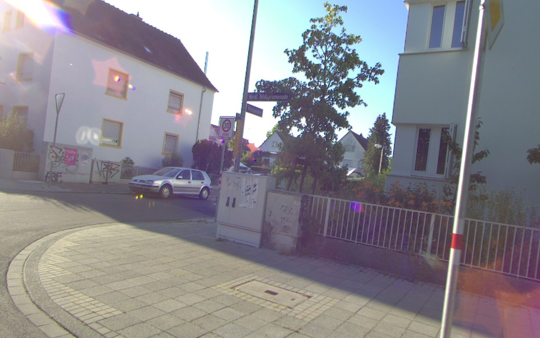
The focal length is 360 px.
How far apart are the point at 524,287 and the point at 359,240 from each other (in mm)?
2805

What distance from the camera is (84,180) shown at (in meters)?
17.2

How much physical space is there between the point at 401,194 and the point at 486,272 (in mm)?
2052

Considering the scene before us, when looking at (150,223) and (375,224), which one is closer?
(375,224)

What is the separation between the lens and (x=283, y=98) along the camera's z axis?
7.76m

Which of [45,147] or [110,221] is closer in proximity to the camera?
[110,221]

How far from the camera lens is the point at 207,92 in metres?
28.6

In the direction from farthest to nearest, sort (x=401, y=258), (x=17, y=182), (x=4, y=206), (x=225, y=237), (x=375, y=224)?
(x=17, y=182), (x=4, y=206), (x=225, y=237), (x=375, y=224), (x=401, y=258)

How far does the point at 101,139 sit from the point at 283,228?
18.4m

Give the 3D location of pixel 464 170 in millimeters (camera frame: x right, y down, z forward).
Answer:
(4405, 42, 7905)

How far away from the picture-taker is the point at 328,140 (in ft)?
25.4

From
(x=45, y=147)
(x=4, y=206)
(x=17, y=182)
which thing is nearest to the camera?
(x=4, y=206)

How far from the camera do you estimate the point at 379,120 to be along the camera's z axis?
206 feet

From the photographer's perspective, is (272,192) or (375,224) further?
(272,192)

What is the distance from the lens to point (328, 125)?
24.8 feet

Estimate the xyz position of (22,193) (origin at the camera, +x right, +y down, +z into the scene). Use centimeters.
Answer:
(-824, 78, 1239)

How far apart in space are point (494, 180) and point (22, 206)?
37.5ft

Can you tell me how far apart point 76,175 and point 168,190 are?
4567 millimetres

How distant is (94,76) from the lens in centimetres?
2125

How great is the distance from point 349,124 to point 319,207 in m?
2.02

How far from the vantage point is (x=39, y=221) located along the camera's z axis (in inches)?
317

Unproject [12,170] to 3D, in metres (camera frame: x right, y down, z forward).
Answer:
(-10.48, 0.07, 15.17)

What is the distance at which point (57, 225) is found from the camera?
317 inches
